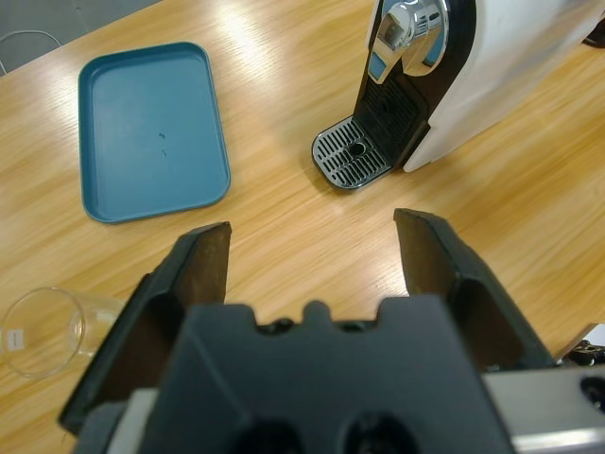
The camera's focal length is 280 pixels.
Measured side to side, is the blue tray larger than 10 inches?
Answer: No
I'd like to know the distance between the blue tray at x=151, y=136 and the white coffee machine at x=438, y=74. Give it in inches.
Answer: 12.8 inches
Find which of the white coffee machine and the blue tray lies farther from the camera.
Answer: The blue tray
